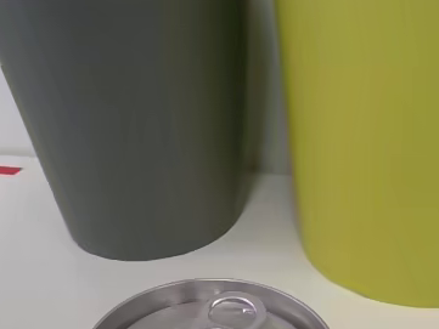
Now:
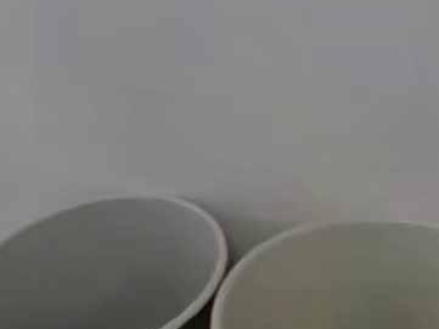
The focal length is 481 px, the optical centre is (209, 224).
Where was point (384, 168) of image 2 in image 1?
out of view
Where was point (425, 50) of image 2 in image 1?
out of view
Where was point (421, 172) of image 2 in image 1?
out of view
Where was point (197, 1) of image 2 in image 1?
out of view
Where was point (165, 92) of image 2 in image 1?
out of view
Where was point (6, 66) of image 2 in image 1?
out of view
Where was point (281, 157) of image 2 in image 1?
out of view
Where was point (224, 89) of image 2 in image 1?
out of view
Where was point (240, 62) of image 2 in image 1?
out of view
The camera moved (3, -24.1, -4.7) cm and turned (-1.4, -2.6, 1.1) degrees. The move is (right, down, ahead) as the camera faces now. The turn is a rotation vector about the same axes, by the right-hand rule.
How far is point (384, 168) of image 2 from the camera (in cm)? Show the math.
In image 1: out of view, so can't triangulate
Depth ≈ 34.0 cm
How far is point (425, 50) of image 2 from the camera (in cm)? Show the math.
In image 1: out of view, so can't triangulate
Depth ≈ 29.3 cm
